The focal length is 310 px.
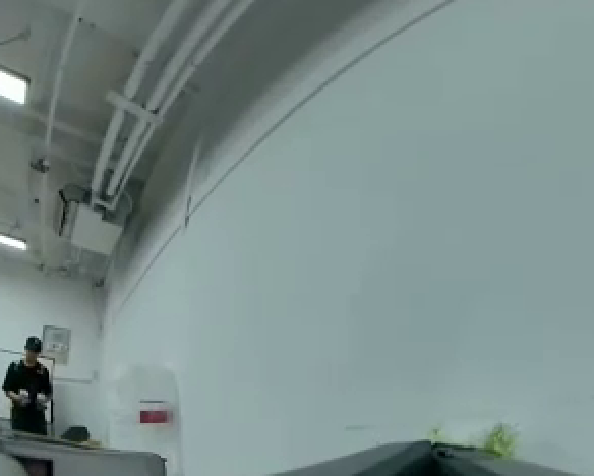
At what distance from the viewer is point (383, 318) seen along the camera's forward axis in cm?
59.4

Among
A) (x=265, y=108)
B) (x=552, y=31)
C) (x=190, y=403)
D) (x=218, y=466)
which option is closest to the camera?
(x=552, y=31)

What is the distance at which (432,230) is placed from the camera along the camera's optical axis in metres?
0.570

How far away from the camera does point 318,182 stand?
38.30 inches

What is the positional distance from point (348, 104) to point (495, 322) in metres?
0.859

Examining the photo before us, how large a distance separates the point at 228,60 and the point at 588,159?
2500 mm

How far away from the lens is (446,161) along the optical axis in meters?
0.605

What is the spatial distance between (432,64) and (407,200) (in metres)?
0.446

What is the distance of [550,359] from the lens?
1.019ft

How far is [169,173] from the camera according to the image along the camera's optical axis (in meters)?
2.974

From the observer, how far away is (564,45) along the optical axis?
0.463m

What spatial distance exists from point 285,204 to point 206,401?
31.23 inches

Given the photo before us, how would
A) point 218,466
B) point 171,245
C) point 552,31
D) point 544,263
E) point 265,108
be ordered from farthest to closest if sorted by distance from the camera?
point 171,245 > point 265,108 > point 218,466 > point 552,31 > point 544,263

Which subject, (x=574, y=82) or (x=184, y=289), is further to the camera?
(x=184, y=289)

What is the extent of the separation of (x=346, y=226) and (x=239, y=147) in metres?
1.147

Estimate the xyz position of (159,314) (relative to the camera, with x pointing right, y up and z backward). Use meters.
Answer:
(-0.871, -0.439, -1.982)

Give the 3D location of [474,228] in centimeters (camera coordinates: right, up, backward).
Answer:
(31.3, 2.6, -49.4)

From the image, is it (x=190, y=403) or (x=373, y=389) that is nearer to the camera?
(x=373, y=389)

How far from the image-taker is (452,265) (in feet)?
1.661

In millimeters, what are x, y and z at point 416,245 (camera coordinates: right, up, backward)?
(234, -10, -592)

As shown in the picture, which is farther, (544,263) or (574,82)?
(574,82)

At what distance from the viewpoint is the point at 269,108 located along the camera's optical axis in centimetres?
162.0

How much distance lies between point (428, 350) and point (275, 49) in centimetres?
219.0
